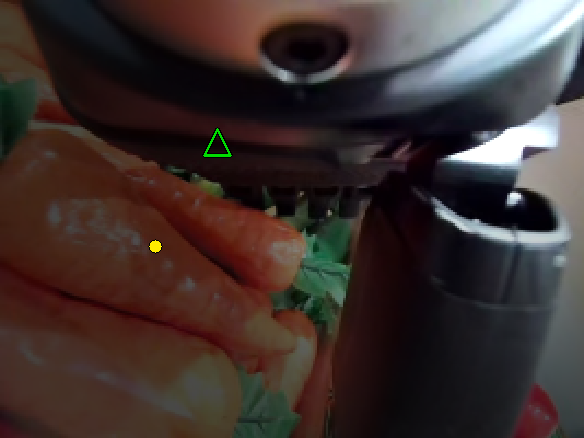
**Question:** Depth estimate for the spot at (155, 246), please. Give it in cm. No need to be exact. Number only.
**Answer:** 7

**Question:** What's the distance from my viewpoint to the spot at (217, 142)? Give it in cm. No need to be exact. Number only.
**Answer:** 5

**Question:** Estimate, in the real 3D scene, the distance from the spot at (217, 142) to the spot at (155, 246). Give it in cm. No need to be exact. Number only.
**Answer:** 3

